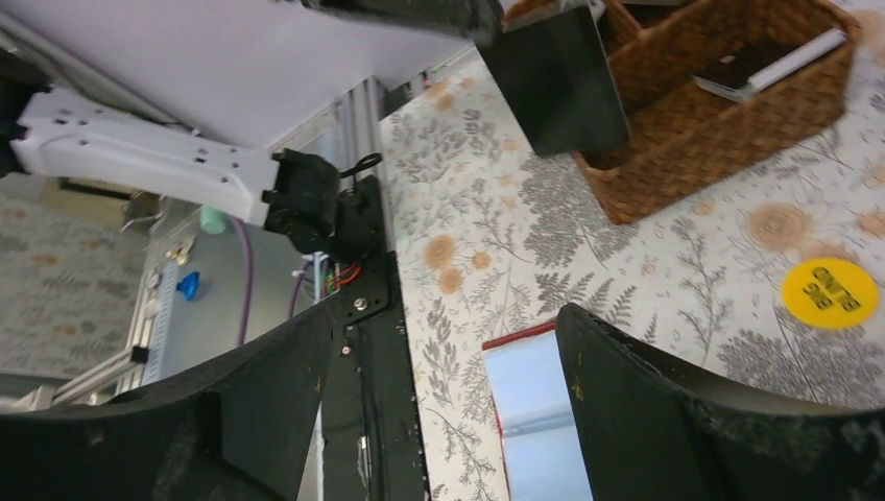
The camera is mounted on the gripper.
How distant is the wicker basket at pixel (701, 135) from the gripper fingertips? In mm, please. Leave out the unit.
267
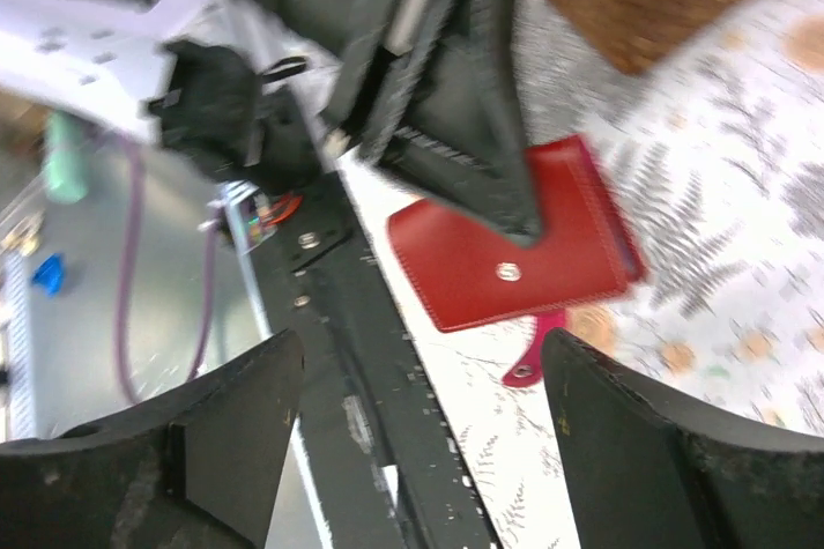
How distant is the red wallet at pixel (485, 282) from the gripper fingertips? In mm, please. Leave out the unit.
103
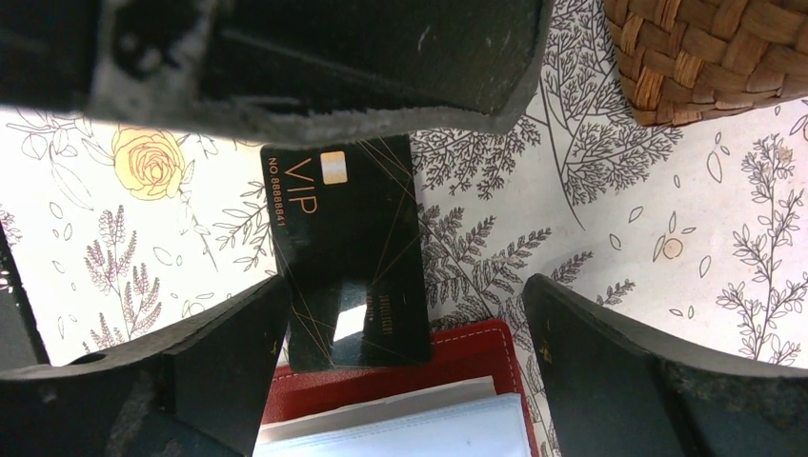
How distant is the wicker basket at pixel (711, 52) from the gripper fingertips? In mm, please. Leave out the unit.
110
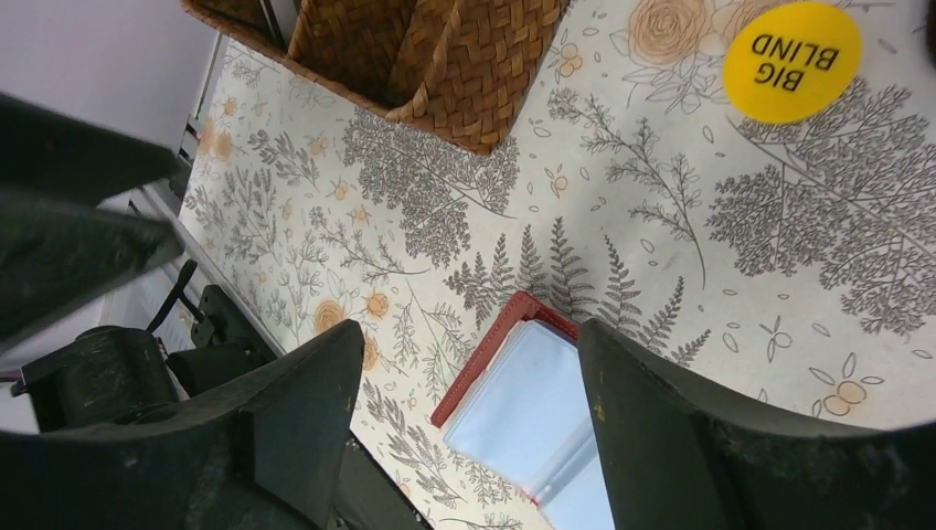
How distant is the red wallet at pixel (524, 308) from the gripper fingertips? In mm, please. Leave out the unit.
110
